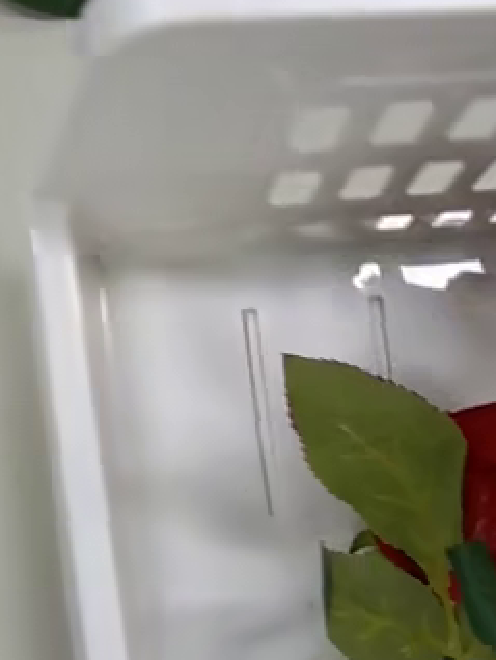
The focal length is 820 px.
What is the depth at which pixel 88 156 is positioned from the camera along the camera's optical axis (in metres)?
0.241

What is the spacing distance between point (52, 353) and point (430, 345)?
13.6cm

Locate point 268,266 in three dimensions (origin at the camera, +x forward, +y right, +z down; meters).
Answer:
(0.298, 0.007, -0.022)

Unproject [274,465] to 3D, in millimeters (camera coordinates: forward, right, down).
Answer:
(284, 9, 48)

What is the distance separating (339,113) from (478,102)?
40mm

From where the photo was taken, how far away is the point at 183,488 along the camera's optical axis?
277 mm

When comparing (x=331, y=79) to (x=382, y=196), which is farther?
(x=382, y=196)

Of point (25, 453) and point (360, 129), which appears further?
point (25, 453)

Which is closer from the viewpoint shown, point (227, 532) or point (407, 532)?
point (407, 532)

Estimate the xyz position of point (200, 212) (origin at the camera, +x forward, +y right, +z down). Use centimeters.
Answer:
(28.2, -1.6, -3.8)

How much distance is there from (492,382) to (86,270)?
0.151 m

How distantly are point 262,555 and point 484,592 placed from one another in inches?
3.62

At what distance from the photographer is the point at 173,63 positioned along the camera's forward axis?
0.207 metres

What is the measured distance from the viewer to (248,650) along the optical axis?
270mm

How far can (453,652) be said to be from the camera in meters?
0.219

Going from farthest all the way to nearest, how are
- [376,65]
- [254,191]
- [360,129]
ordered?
[254,191] → [360,129] → [376,65]

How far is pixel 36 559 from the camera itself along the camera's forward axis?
278 millimetres

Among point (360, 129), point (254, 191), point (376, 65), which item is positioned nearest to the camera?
point (376, 65)

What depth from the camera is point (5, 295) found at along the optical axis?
29.4 centimetres

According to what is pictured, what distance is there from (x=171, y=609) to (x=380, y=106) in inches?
6.74

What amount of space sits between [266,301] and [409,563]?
10.8cm

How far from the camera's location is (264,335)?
0.292 metres

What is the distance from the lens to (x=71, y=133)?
23.1cm
